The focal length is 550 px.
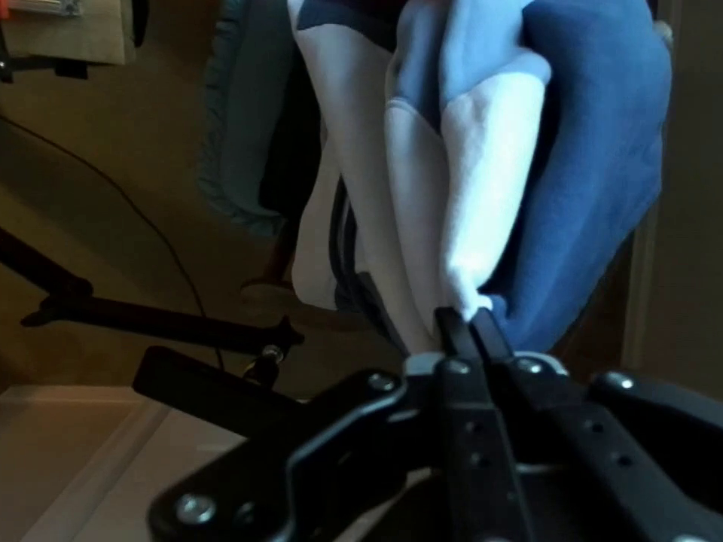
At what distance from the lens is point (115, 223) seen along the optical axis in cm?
158.4

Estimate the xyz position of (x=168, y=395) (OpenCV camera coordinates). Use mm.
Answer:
(-149, 97, 429)

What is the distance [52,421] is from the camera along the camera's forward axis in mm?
1710

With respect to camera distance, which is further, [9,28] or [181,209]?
[181,209]

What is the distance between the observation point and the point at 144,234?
158.2cm

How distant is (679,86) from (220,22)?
3.047 ft

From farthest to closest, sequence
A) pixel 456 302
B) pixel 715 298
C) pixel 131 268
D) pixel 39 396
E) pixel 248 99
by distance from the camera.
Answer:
pixel 39 396, pixel 131 268, pixel 715 298, pixel 248 99, pixel 456 302

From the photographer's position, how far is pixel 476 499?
0.253ft

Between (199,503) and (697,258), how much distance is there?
1.252 metres

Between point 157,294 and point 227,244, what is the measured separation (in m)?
0.292

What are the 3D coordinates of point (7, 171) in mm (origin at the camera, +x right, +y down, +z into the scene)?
(-1003, -283, 1577)

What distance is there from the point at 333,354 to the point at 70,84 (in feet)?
3.345

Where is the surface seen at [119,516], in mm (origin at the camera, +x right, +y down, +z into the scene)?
(-585, 595, 1339)

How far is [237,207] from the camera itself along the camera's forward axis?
103.7 cm

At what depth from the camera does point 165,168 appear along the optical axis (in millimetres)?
1499

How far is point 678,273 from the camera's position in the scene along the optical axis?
121.0 cm

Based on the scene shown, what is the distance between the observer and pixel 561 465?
0.317 feet

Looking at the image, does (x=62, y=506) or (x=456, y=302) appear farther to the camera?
(x=62, y=506)

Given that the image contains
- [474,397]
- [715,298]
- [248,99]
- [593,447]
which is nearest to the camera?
[593,447]

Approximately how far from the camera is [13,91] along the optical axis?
1.488 metres

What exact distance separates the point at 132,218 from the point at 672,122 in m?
1.384

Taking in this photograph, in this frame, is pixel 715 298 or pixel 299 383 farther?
pixel 299 383

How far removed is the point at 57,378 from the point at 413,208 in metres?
1.997
